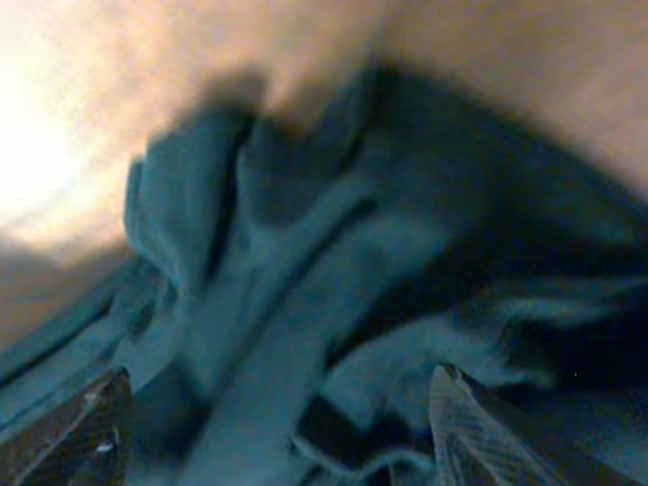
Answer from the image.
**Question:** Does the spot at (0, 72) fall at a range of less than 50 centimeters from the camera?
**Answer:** Yes.

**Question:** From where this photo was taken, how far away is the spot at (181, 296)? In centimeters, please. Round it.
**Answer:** 19

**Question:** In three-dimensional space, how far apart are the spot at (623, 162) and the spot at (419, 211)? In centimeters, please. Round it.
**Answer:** 6

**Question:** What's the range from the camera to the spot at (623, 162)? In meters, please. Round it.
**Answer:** 0.13

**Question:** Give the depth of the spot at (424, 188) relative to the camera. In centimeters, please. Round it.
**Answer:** 16

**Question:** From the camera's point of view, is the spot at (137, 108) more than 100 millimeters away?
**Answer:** Yes.

